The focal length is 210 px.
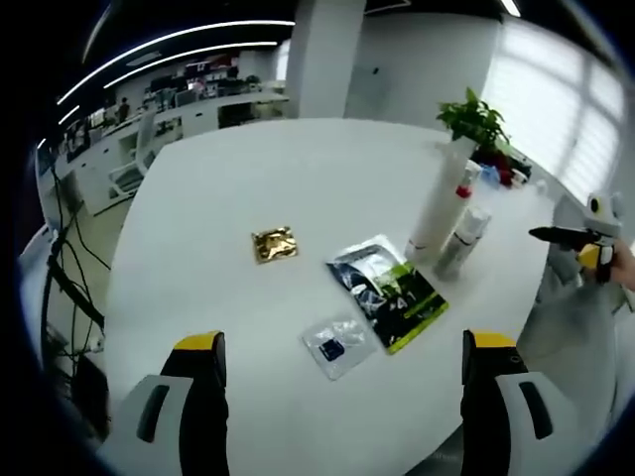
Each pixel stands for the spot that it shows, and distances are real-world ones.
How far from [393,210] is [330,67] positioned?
267.9 centimetres

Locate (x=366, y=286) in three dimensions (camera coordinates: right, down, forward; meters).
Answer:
(0.038, 0.054, 0.270)

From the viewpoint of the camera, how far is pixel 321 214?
37.2cm

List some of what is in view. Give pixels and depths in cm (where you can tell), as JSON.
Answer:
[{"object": "gold sachet", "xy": [275, 243], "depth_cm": 30.8}, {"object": "tall white bottle", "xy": [438, 203], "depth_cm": 23.9}, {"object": "white table", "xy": [298, 188], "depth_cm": 42.6}, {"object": "short white bottle", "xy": [462, 238], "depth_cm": 24.0}, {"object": "small clear sachet", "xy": [338, 344]}, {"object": "dark-and-green pouch", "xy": [387, 292], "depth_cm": 26.8}]

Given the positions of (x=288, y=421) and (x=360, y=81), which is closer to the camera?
(x=288, y=421)

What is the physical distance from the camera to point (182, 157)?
0.523 meters

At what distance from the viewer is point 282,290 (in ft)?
0.835

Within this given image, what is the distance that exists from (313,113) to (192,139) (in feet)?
7.053

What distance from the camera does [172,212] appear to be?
32.6 centimetres

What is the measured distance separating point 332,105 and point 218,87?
2.049 metres

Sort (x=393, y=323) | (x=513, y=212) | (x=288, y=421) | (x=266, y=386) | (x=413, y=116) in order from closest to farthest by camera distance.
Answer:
(x=288, y=421), (x=266, y=386), (x=393, y=323), (x=513, y=212), (x=413, y=116)

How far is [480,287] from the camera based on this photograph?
297 millimetres

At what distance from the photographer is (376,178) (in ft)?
1.670

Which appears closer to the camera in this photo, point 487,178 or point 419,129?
point 487,178

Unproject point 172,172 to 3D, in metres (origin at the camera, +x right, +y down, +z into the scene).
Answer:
(-0.487, -0.214, 0.448)

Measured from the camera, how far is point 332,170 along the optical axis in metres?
0.514

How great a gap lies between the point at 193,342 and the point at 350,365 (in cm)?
16.8

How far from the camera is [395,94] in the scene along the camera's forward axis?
2302 mm
